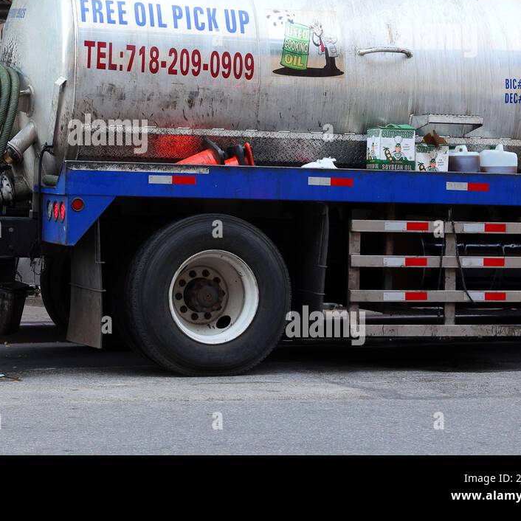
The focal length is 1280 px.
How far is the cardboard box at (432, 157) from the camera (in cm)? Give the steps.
Opposite edges: (415, 157), (448, 157)
Physical size ~ 23.5 cm
Apparent size = 448 - 415 = 33 px
Distance = focal length * physical size / apparent size = 1280 * 23.5 / 33 = 911.5 cm
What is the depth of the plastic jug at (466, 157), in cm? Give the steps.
Opposite edges: (448, 159), (480, 159)
Physical size ~ 23.4 cm
Apparent size = 480 - 448 = 32 px
Distance = focal length * physical size / apparent size = 1280 * 23.4 / 32 = 936.0 cm
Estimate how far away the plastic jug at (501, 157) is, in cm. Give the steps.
Opposite edges: (479, 159), (517, 159)
Physical size ~ 27.8 cm
Apparent size = 517 - 479 = 38 px
Distance = focal length * physical size / apparent size = 1280 * 27.8 / 38 = 936.4 cm
